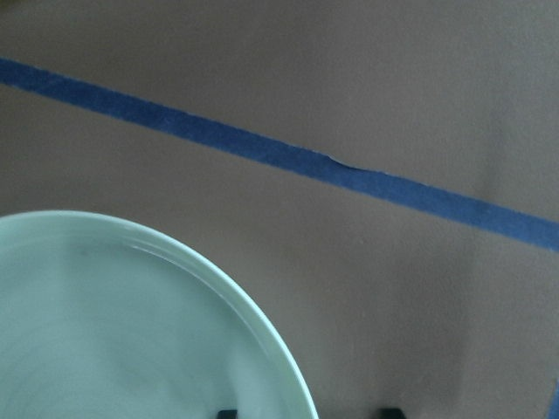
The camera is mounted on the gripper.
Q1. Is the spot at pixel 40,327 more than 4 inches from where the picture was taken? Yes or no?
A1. Yes.

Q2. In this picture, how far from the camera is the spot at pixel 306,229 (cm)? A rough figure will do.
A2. 15 centimeters.

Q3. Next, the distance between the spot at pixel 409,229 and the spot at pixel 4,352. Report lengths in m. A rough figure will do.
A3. 0.16 meters.

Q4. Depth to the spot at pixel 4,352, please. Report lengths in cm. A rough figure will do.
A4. 16 centimeters.

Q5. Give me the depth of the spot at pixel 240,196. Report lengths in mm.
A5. 155 millimeters.

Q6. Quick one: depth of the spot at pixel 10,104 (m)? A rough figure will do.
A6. 0.17 meters.

